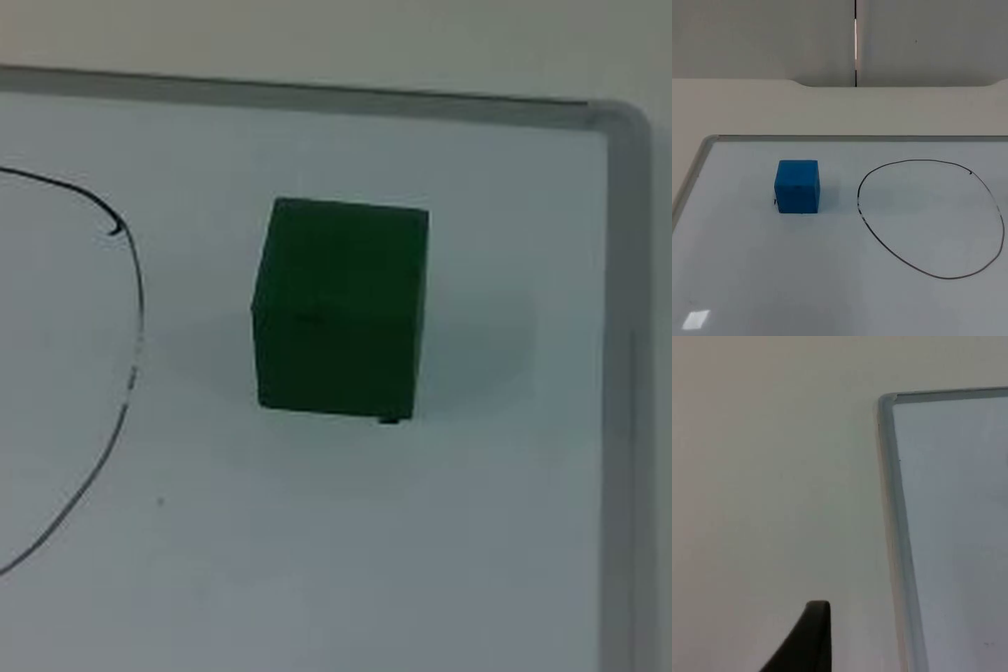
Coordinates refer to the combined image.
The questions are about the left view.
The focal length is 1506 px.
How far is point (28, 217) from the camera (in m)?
0.549
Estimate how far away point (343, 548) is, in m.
0.451
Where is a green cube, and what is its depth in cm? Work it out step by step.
Pixel: (338, 308)
Edges: (328, 413), (347, 205)
Size in pixels = √((347 - 328)² + (413 - 205)²) = 209 px
Actual size ≈ 6.6 cm
Distance from the camera = focal length × actual size / size in pixels = 1506 × 6.6 / 209 = 47.6 cm
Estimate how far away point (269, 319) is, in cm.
45.2
